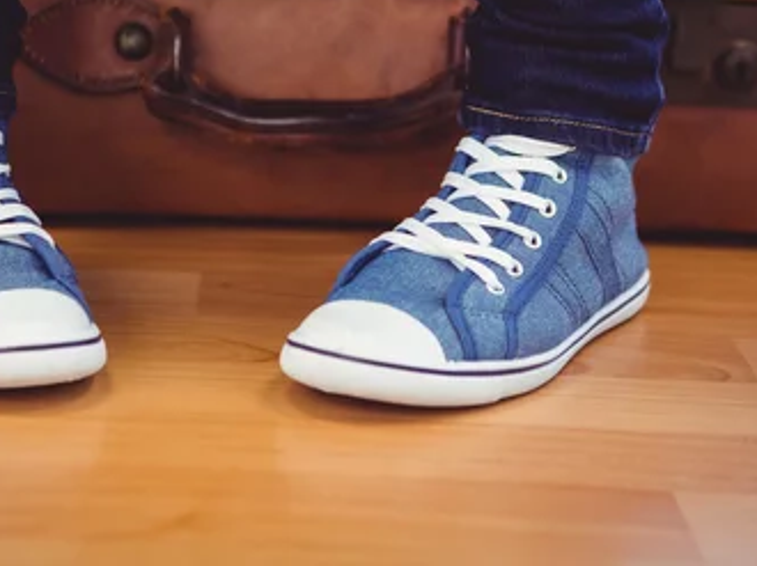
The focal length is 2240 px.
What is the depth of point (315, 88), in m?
1.35
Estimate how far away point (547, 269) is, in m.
1.13
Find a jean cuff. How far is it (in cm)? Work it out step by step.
Location: (556, 129)
Opposite edges: (459, 115), (650, 145)
Span in pixels = sqrt((650 - 459)^2 + (145 - 115)^2) = 193 px
Real span: about 9.7 cm
Depth = focal length * real span / span in pixels = 2240 * 9.7 / 193 = 112.6 cm
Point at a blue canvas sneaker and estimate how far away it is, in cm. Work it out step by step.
Location: (480, 283)
Opposite edges: (306, 383), (631, 195)
Span in pixels = sqrt((631 - 306)^2 + (383 - 195)^2) = 375 px
Real span: about 18.7 cm
Depth = focal length * real span / span in pixels = 2240 * 18.7 / 375 = 111.7 cm
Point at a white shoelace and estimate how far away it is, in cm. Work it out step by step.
Location: (489, 198)
Opposite edges: (427, 255), (553, 143)
Span in pixels = sqrt((553 - 427)^2 + (255 - 143)^2) = 169 px
Real span: about 8.5 cm
Depth = focal length * real span / span in pixels = 2240 * 8.5 / 169 = 112.7 cm
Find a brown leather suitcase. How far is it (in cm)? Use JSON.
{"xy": [349, 26], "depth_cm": 134.3}
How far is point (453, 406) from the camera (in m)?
1.08
